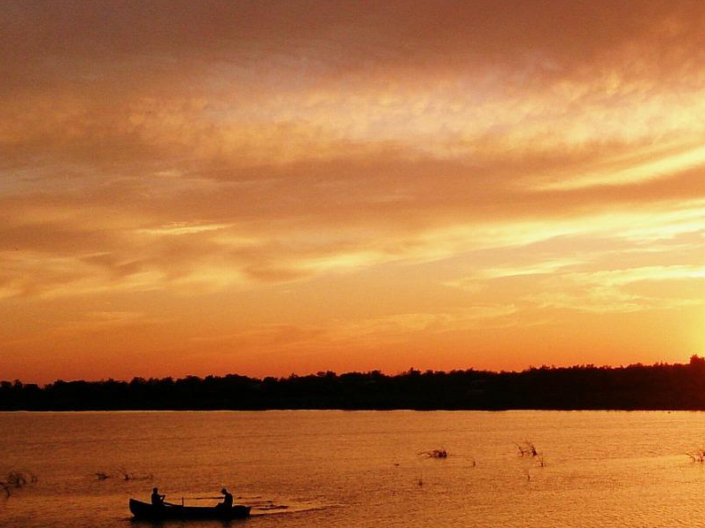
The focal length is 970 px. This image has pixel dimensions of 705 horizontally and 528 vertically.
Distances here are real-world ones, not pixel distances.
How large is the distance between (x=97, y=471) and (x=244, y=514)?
29.5m

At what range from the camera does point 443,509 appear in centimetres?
4494

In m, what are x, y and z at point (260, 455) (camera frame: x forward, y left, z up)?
(81.12, 7.40, -15.66)

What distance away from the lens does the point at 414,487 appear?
54.0 meters

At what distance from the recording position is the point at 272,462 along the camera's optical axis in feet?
242

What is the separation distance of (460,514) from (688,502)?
1056cm

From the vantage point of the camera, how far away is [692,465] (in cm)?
6088

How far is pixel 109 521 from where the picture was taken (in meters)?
45.1

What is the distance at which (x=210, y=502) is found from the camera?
157ft

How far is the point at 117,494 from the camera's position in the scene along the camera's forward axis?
55.5 meters

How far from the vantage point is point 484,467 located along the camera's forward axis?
65534 millimetres

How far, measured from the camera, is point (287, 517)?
4386 centimetres

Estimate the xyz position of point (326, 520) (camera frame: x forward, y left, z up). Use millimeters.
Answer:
(42563, 1068, -10982)

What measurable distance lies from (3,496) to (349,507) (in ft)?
69.1

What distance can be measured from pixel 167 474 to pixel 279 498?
19.3 metres

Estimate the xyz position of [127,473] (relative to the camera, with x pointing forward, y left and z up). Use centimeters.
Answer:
(6853, 1529, -1432)
